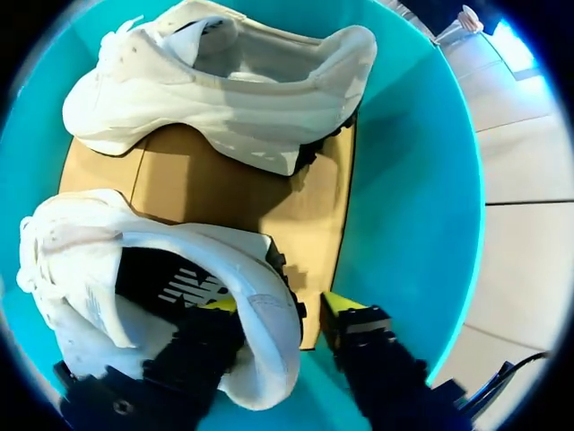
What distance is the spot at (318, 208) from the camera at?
17.8 cm
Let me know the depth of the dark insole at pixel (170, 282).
10.8 cm
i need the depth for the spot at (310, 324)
17.5 cm
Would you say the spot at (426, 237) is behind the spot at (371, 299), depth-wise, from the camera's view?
no
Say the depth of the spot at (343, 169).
18.6 cm
